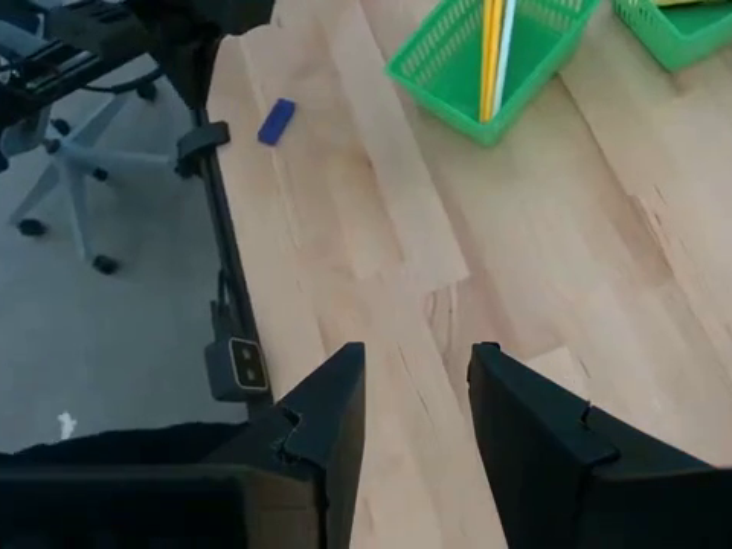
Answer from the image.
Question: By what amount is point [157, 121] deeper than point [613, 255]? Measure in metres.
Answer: Approximately 1.348 meters.

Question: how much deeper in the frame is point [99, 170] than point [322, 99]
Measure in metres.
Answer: Approximately 1.191 meters.

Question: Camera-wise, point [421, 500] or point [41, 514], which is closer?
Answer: Point [41, 514].

